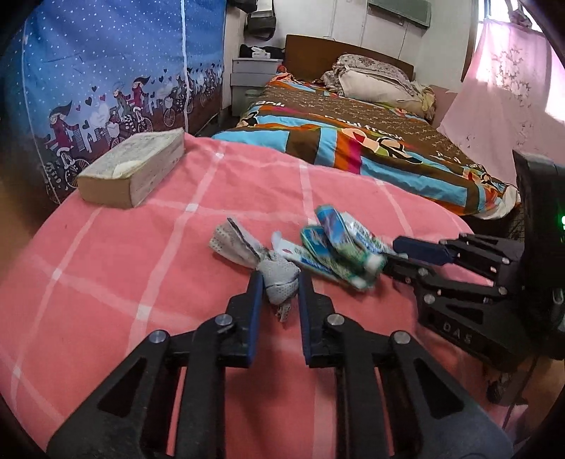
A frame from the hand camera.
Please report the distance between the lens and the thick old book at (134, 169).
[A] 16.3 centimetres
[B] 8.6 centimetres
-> [A]
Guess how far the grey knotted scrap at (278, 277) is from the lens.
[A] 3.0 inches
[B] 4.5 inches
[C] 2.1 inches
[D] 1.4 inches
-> [B]
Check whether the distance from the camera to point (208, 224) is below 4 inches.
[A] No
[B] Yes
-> [A]
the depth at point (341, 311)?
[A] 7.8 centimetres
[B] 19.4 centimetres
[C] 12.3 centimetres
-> [C]
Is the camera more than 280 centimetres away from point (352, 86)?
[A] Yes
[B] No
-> [B]
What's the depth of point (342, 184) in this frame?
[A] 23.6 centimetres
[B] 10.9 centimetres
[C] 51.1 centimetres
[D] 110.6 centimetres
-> [A]
